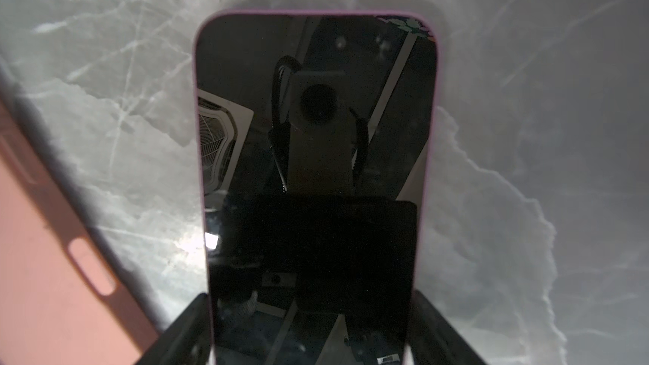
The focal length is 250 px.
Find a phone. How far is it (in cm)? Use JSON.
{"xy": [276, 63], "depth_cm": 7.2}
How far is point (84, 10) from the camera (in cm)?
7.4
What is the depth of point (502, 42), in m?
0.073
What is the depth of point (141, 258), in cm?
8.9
